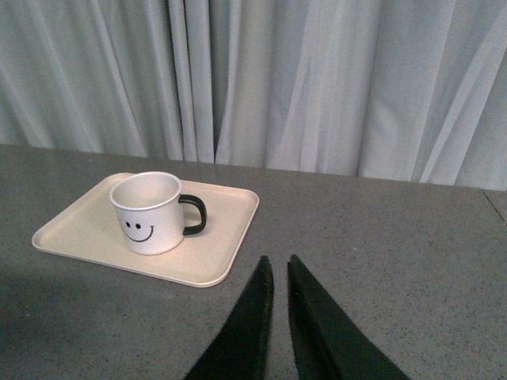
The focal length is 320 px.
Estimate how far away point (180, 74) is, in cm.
57.7
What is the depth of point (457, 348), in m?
0.325
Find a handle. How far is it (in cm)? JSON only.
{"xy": [185, 198], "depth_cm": 42.9}
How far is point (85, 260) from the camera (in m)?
0.435
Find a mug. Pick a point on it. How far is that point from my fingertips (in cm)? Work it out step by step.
Where the fingertips would meet: pixel (278, 264), depth ~ 10.0 cm
Mug: pixel (146, 199), depth ~ 46.5 cm
Forward = object depth - fingertip depth = 46.5 - 10.0 = 36.5 cm
Right of the fingertips ~ -16.6 cm
Down from the fingertips ~ -1.4 cm
Distance = sqrt(forward**2 + right**2 + down**2) = sqrt(36.5**2 + (-16.6)**2 + (-1.4)**2) = 40.1 cm
